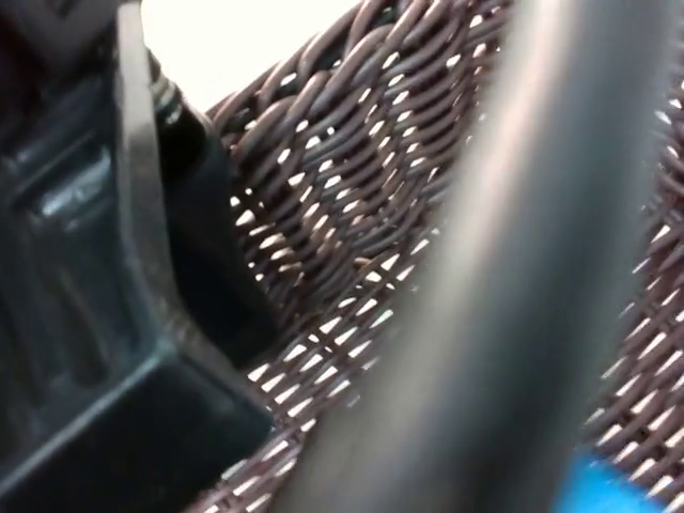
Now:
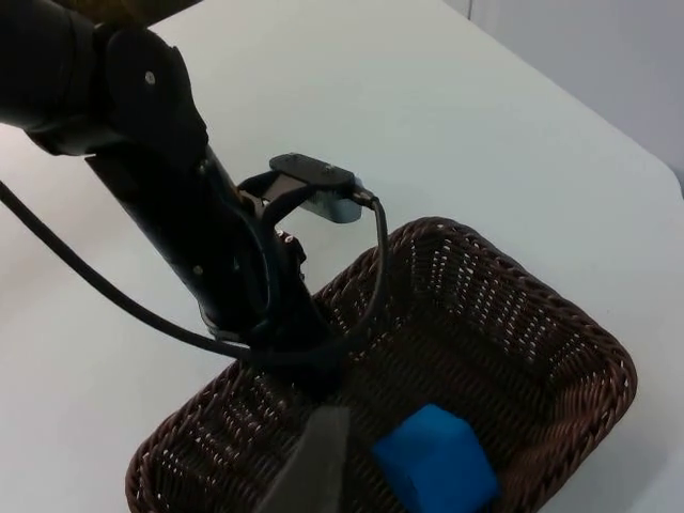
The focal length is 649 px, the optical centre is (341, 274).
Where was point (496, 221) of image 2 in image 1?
out of view
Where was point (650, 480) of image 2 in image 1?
out of view
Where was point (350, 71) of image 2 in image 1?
out of view
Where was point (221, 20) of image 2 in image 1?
out of view
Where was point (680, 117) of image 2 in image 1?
out of view
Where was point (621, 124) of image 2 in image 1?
out of view
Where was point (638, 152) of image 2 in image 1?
out of view
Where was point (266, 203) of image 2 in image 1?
moved
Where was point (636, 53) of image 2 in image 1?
out of view
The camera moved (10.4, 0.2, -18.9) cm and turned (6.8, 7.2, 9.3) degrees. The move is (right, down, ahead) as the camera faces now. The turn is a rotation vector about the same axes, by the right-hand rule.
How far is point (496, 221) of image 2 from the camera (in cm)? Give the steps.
Same point in image 1: out of view, so can't triangulate
Depth by eye ≈ 56.5 cm
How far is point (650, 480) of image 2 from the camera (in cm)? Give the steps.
Same point in image 1: out of view, so can't triangulate
Depth by eye ≈ 44.9 cm
